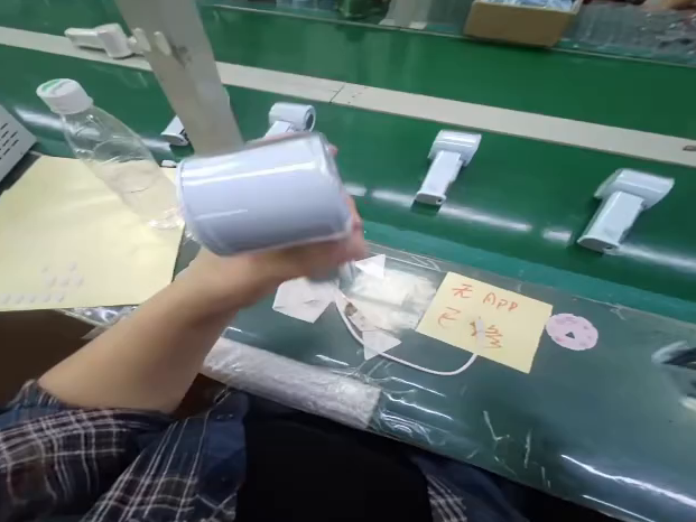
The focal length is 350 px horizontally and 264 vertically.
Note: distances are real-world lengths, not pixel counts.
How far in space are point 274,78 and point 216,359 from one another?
61.0 cm

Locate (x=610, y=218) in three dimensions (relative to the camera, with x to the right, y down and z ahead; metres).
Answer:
(0.321, -0.070, 0.460)

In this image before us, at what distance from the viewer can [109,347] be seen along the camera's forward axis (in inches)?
8.59

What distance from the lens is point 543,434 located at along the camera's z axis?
33.9 cm

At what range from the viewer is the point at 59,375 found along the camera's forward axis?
230 millimetres

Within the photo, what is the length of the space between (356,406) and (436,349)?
11.2 centimetres

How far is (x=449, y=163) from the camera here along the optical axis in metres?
0.501

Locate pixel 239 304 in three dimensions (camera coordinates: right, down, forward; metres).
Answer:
(-0.060, 0.031, 0.186)

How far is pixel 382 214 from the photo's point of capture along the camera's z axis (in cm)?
48.1

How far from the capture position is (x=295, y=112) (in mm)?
534

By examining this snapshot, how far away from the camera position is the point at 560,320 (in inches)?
15.93

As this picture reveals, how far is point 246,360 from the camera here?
356 mm

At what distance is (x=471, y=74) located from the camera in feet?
3.405

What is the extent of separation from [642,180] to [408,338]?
40.7 centimetres

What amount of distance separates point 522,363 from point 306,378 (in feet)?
0.724

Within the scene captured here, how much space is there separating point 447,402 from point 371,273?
18.9cm

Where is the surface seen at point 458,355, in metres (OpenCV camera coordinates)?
(0.114, 0.130, 0.375)
